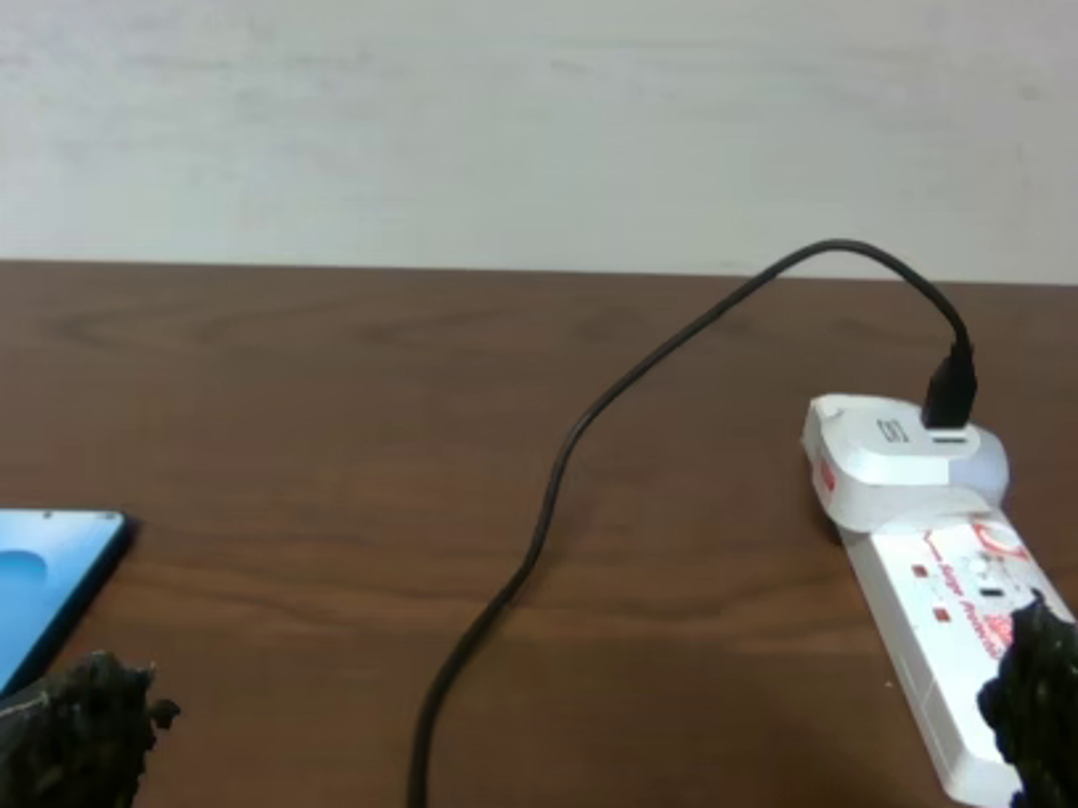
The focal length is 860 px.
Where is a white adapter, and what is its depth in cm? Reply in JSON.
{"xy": [912, 483], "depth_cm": 33.1}
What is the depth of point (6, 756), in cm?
7.5
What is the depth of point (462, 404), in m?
0.469
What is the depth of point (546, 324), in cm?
55.0
